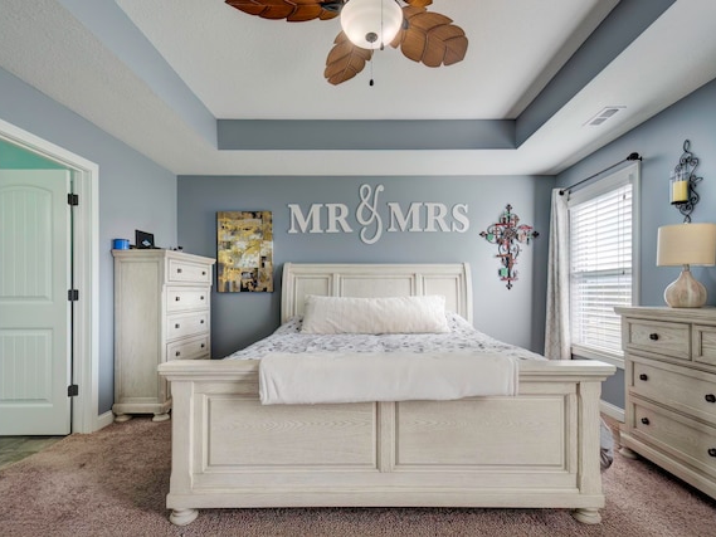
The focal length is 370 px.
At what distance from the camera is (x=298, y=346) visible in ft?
8.35

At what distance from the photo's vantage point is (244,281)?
3931 millimetres

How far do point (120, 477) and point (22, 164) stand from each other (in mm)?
2699

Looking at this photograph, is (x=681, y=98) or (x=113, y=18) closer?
(x=113, y=18)

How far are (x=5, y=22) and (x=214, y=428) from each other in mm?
2036

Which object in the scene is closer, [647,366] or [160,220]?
[647,366]

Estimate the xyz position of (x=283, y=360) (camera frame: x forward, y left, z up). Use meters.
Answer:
(1.58, 0.32, -0.39)

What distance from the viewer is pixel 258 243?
3934 millimetres

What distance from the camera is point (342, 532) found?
1572mm

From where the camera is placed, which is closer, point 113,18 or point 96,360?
point 113,18

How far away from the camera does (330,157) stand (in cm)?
343

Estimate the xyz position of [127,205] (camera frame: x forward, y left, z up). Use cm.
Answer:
(313, 197, 54)

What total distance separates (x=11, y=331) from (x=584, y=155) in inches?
190

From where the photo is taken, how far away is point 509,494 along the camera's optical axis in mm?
1598

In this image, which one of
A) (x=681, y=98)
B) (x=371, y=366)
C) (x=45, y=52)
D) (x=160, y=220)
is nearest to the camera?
(x=371, y=366)

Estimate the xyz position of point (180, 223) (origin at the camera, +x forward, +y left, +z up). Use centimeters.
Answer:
(397, 192, 49)

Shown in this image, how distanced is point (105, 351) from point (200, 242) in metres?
1.49

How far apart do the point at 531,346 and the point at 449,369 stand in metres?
2.81

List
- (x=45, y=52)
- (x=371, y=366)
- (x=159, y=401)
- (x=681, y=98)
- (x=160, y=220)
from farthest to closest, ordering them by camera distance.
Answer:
1. (x=160, y=220)
2. (x=159, y=401)
3. (x=681, y=98)
4. (x=45, y=52)
5. (x=371, y=366)

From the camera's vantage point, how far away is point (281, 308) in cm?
386

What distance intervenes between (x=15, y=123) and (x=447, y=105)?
113 inches

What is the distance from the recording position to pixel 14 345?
8.57 feet

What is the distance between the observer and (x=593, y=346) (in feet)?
10.9
